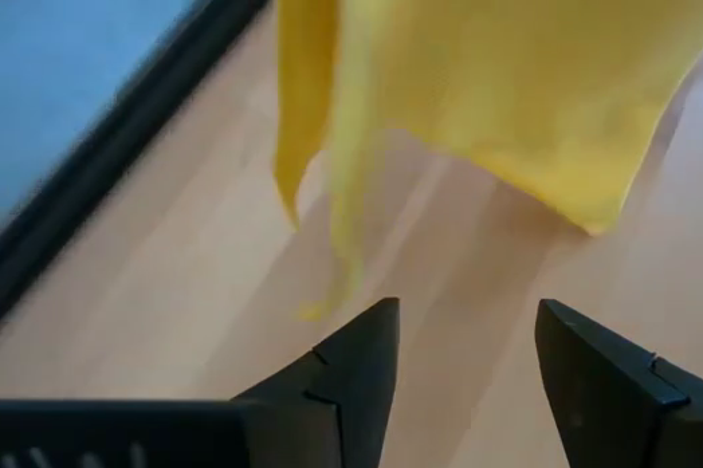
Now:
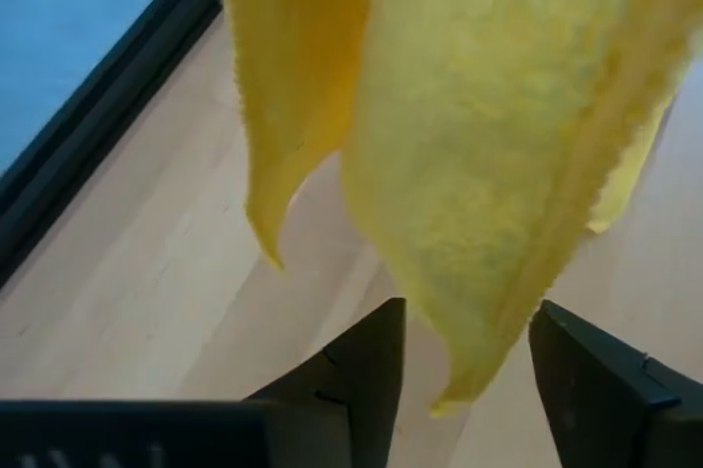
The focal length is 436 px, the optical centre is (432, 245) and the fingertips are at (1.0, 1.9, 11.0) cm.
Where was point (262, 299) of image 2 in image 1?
[279, 295]
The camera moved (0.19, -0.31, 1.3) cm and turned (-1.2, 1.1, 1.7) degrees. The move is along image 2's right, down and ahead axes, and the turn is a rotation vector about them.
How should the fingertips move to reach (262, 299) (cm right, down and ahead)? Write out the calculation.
Match in image 1: (279, 295)
Lens distortion: small, but the shift is too small to rely on once the turn is undone
Estimated depth ≈ 23.1 cm
Right of the camera = (x − centre x) × depth / focal length = (262 − 432) × 23.1 / 436 = -9.0 cm
Down from the camera = (y − centre y) × depth / focal length = (299 − 245) × 23.1 / 436 = 2.9 cm
Offset = (right, down, depth) − fingertips = (-9.0, 2.9, 23.1) − (1.0, 1.9, 11.0) = (-10.0, 1.0, 12.1) cm
Is that point where the fingertips would close? no
